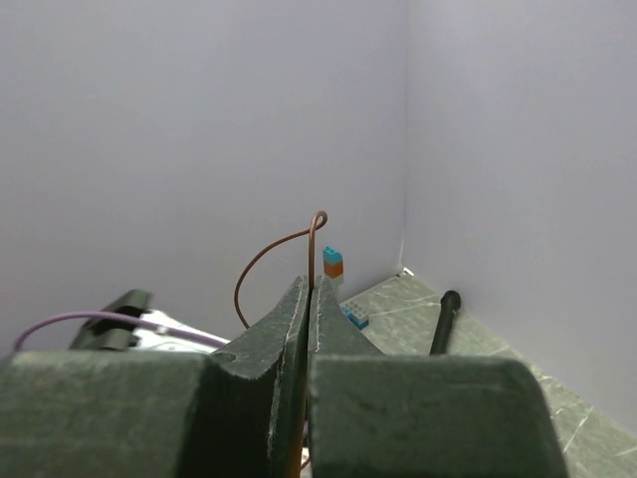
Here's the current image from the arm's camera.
[request] Please determine how far apart point <242, 153> and point <129, 40> are. [meters]
[reply] 0.263
[request] How far away does point <129, 40> sit from the point where this was shot in meters?
[reply] 0.597
[request] how far away is point <31, 214> from point <507, 453>
[meters]
[reply] 0.770
[request] What is the direct line distance between point <112, 110> and point <172, 119> in meters?
[reply] 0.093
[request] Need depth of point <507, 453> from the camera. [meters]
[reply] 0.029
[request] Order point <242, 153> and point <607, 80> by distance to the camera: which is closest?
[reply] point <607, 80>
[request] How much distance separates the camera from point <172, 119> in meters?
[reply] 0.678
